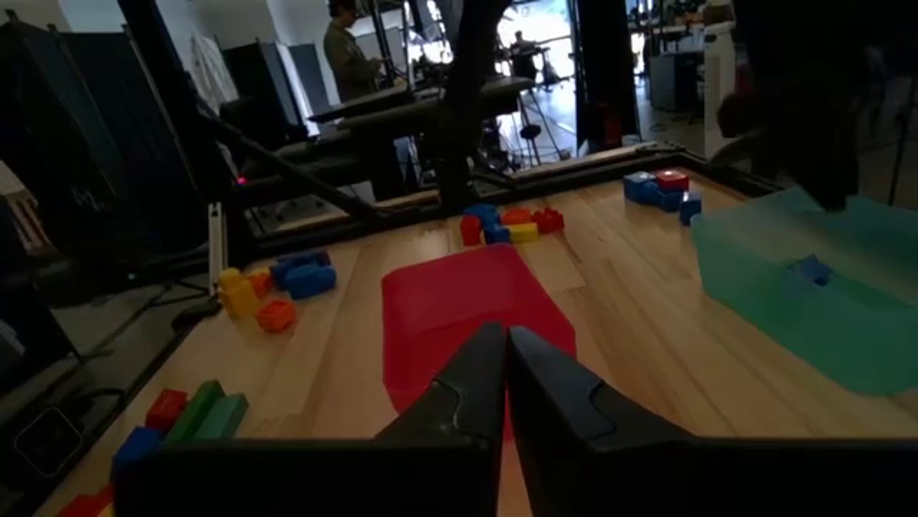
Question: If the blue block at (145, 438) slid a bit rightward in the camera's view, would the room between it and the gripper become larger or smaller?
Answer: Smaller.

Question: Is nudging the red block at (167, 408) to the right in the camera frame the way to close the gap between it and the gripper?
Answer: Yes.

